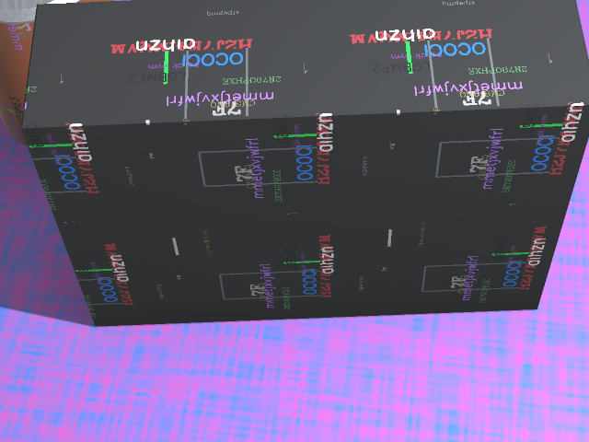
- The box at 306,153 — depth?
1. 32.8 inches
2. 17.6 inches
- 2.
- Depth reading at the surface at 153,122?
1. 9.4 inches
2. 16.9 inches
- 2.
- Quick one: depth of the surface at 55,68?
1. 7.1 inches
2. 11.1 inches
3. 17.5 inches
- 3.
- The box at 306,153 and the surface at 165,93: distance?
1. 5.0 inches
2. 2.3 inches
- 2.
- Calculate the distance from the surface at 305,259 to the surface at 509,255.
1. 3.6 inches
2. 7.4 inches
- 1.
